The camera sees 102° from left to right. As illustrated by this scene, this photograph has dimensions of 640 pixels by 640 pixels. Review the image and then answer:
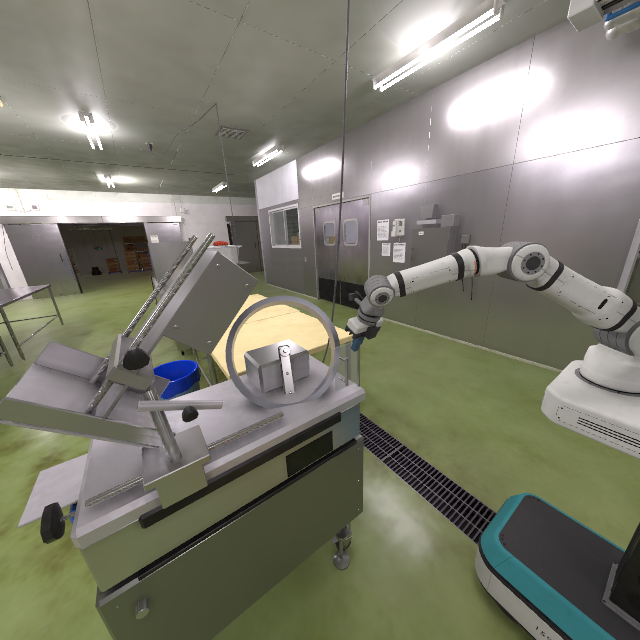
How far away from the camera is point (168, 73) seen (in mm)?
2555

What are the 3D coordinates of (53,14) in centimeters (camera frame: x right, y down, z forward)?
(-191.7, -219.8, 184.8)

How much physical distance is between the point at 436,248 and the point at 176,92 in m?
3.52

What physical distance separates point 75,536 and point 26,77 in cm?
418.4

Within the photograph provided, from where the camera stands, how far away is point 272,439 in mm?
760

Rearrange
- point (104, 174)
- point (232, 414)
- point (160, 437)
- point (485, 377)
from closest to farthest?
point (160, 437) → point (232, 414) → point (485, 377) → point (104, 174)

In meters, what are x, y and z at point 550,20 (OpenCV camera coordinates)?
(1.900, -2.469, 2.118)

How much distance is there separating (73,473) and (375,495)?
4.625 feet

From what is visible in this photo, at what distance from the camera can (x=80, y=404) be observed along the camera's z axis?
0.64 m

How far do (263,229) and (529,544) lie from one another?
802.6cm

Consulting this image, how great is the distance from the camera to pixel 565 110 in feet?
7.31

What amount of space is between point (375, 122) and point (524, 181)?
2.32m

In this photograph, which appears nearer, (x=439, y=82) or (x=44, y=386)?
(x=44, y=386)

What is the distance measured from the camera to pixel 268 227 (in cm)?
742.0

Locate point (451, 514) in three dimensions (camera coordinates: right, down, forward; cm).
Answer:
(78.1, 115.5, 152.6)

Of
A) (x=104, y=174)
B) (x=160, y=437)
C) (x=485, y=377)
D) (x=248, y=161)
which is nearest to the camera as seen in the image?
(x=160, y=437)

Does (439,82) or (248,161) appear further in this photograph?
(248,161)

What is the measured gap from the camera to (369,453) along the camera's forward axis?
1.79 m

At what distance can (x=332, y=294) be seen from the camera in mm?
5605

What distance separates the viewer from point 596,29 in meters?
2.00

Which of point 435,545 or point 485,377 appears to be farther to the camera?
point 485,377

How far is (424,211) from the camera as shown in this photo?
335.3cm

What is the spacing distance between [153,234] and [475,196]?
9.85 m
